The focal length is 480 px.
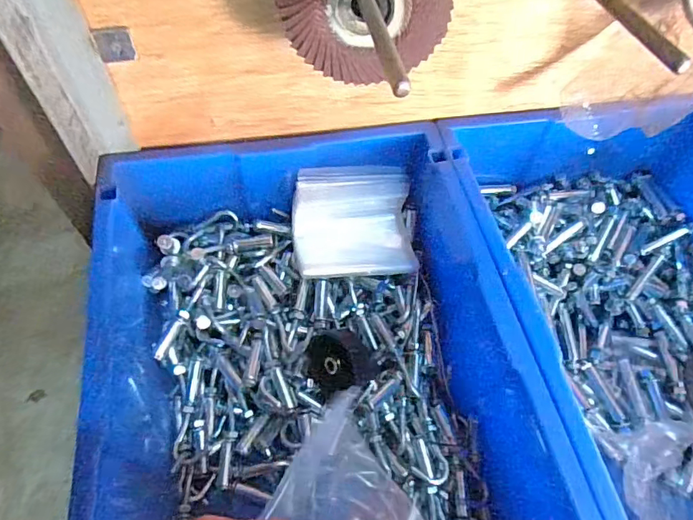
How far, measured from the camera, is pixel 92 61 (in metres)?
0.353

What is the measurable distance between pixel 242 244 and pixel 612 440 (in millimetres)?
392

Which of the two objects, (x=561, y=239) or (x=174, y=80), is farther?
(x=561, y=239)

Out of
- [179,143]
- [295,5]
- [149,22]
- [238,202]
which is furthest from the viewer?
[238,202]

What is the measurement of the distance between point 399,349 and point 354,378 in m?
0.048

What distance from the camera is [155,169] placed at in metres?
0.418

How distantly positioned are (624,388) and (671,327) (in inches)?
3.21

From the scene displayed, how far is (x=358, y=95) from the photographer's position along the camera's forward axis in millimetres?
410

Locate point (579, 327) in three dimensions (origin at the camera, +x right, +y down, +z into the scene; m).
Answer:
(0.247, 0.071, 0.501)

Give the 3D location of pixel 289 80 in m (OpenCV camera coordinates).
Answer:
(-0.046, -0.144, 0.386)

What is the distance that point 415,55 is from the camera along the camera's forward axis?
30.2 centimetres

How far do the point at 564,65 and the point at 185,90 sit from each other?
0.323 meters

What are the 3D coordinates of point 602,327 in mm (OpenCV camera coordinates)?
(266, 70, 491)

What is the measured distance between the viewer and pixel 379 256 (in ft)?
1.539

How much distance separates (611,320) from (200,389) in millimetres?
413

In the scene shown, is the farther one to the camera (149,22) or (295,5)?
(149,22)

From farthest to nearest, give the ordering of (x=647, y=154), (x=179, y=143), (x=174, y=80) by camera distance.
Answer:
(x=647, y=154)
(x=179, y=143)
(x=174, y=80)

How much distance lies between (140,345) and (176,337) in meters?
0.029

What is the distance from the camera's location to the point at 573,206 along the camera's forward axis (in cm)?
50.0

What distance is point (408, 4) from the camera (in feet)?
0.909

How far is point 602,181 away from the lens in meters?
0.528

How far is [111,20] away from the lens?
12.62 inches
